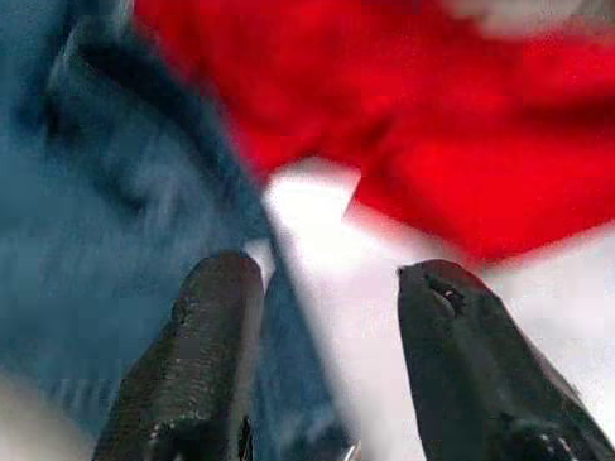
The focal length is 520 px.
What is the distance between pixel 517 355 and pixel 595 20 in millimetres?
314

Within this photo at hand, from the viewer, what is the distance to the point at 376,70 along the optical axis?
297 millimetres

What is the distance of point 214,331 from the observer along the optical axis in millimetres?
69

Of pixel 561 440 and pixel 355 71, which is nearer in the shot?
pixel 561 440

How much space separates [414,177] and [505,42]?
0.10m

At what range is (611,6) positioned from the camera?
31.4cm

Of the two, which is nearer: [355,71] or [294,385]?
[294,385]

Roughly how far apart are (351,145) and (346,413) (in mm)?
147

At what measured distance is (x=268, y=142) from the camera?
313 millimetres

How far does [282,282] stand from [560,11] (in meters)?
0.23

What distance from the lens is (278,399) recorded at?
21.7 centimetres

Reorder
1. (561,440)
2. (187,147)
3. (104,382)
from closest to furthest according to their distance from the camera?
(561,440)
(104,382)
(187,147)

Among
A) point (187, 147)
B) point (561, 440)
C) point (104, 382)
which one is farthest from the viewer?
point (187, 147)

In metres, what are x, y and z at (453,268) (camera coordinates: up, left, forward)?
(-0.007, -0.025, 0.090)

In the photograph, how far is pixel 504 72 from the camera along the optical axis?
0.29 metres

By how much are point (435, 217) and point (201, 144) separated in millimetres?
130

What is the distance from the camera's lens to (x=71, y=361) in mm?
195

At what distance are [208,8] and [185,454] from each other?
322 millimetres

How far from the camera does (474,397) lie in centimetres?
6.6

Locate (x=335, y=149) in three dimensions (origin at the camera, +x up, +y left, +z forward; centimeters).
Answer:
(4.6, -1.6, 30.0)

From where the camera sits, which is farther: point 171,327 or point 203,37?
point 203,37

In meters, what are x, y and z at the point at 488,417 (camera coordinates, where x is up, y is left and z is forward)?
(-0.023, -0.022, 0.063)

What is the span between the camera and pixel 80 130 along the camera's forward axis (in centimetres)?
28.1
